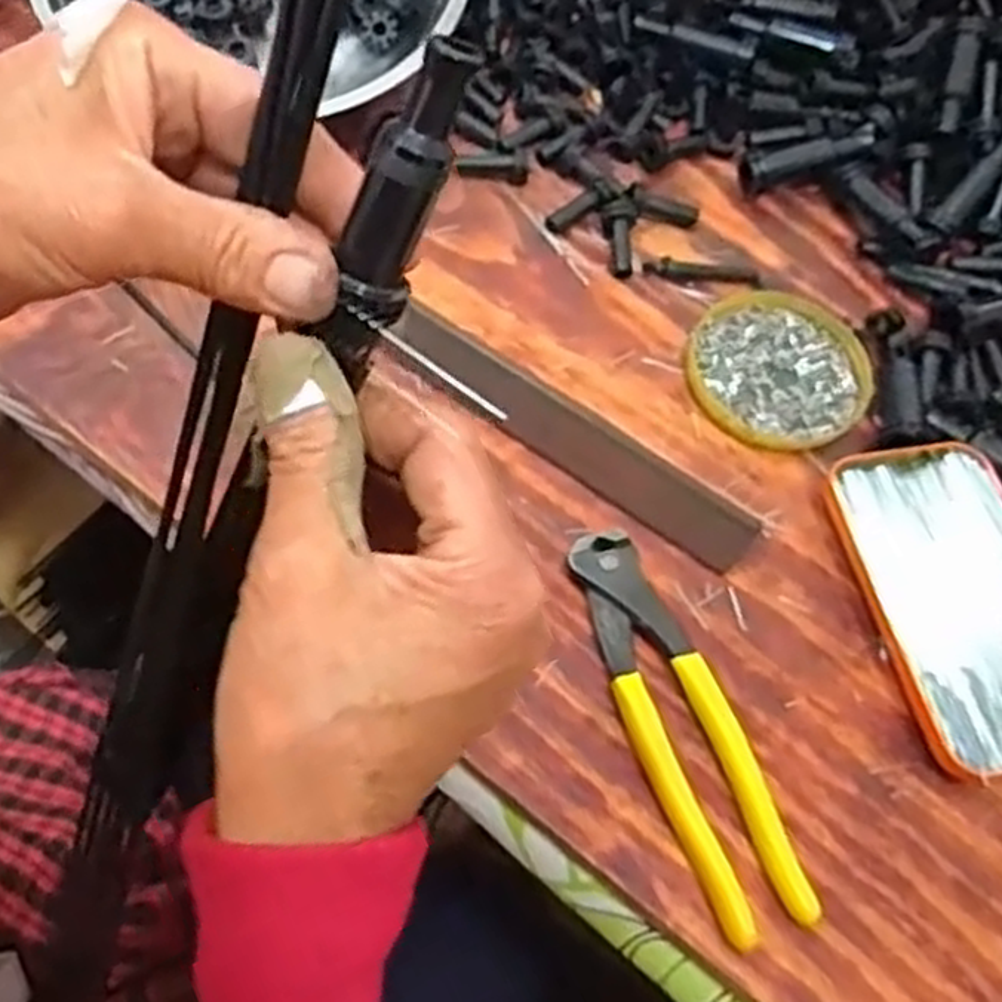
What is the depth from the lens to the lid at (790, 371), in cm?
52.1
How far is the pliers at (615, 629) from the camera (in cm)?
43.3
